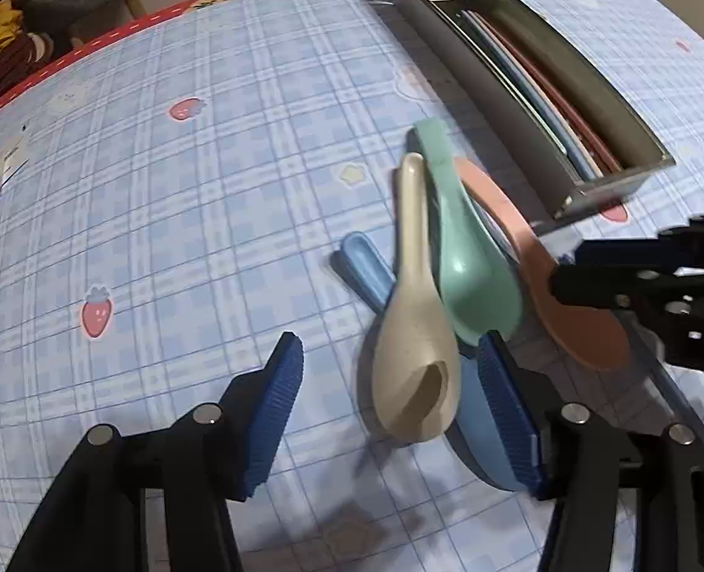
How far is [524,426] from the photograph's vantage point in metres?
0.07

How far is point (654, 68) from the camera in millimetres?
269

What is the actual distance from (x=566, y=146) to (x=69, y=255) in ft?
1.13

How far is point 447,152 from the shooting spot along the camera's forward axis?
19.6 cm

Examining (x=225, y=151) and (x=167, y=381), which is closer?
(x=167, y=381)

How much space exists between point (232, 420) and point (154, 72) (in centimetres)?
32.8

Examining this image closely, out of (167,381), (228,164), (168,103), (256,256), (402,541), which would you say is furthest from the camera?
(168,103)

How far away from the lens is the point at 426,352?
0.15 metres

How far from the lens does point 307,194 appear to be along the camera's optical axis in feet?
0.70

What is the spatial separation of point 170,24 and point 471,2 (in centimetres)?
32.6

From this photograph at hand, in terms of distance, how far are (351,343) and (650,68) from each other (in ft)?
1.39

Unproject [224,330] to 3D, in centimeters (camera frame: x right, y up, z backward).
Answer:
(-6.5, -2.3, -18.5)

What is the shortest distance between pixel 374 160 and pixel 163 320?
15.2 cm

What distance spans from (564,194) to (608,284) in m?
0.08

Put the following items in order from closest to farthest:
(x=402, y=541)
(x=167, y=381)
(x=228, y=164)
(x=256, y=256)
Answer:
(x=402, y=541)
(x=167, y=381)
(x=256, y=256)
(x=228, y=164)

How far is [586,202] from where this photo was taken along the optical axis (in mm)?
187

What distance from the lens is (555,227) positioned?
19.9 centimetres

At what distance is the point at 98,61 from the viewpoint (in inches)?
11.60

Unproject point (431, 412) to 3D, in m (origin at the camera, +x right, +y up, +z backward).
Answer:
(0.031, -0.052, -0.147)

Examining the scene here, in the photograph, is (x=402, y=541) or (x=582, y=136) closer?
(x=402, y=541)

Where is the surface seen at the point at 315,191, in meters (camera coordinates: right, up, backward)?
(-0.022, 0.054, -0.214)

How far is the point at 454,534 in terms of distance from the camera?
0.470ft

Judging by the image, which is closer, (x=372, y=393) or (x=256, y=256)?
(x=372, y=393)
